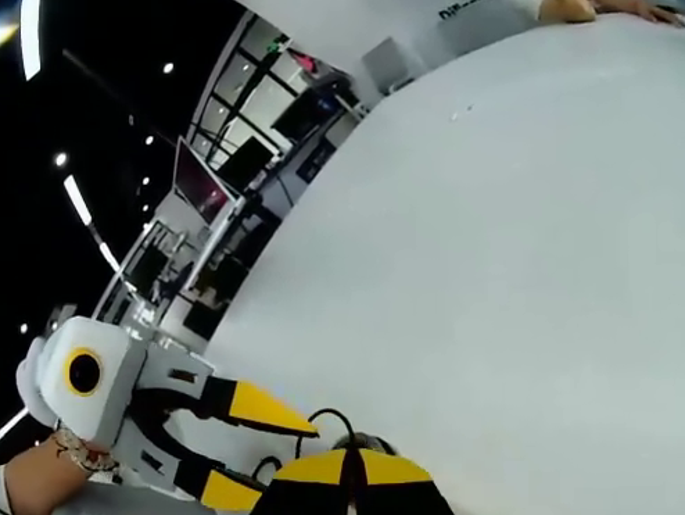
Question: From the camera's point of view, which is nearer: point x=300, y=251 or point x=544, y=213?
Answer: point x=544, y=213

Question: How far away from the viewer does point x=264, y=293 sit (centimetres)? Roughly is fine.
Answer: 46 centimeters

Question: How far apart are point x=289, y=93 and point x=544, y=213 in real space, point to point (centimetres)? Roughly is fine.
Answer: 370 centimeters

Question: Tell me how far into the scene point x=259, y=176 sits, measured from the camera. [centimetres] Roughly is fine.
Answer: 268 centimeters

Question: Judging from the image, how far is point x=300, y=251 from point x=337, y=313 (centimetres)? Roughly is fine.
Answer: 21 centimeters

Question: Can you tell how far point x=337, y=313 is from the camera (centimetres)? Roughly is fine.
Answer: 26 centimeters

